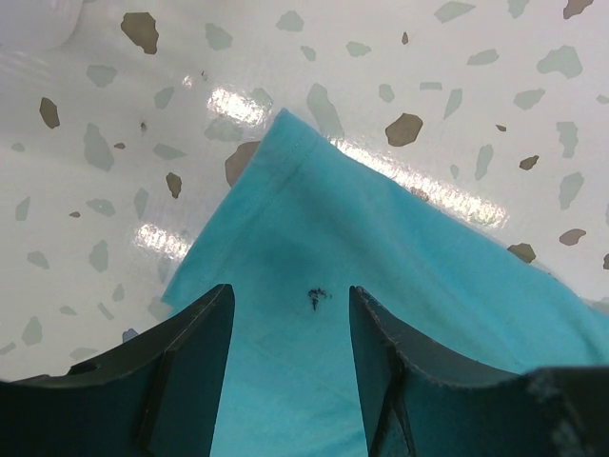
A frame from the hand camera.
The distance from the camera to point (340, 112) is 179 mm.
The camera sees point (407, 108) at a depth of 180 mm.
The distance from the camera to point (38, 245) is 186 mm.
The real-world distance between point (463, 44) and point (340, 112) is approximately 67 mm.
